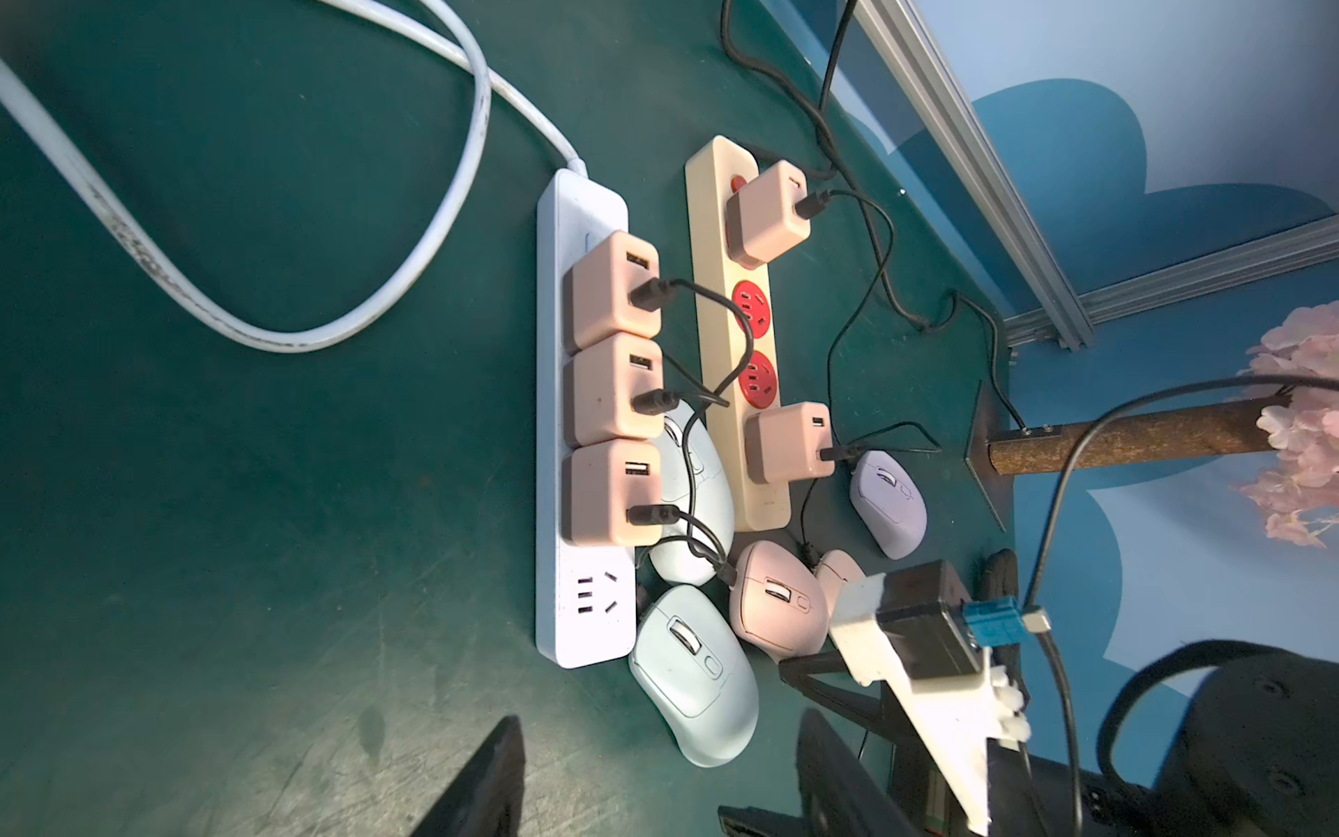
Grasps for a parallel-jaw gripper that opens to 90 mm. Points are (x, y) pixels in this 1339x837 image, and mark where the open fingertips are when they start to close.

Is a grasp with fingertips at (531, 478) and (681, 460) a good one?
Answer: Yes

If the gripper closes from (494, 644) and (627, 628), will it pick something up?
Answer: No

